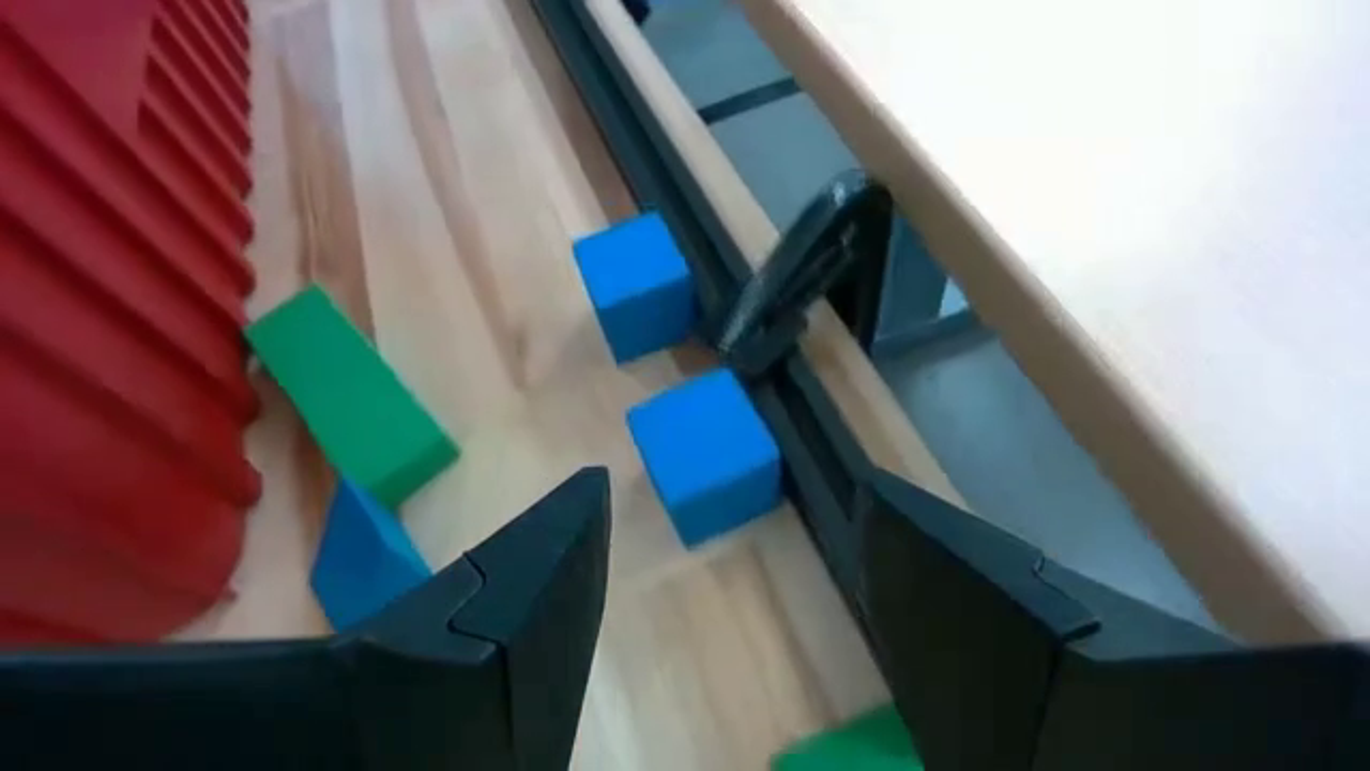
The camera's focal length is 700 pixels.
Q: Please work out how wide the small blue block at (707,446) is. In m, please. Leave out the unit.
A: 0.031
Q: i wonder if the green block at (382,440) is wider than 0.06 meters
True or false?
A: False.
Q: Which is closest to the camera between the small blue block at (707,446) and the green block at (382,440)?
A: small blue block
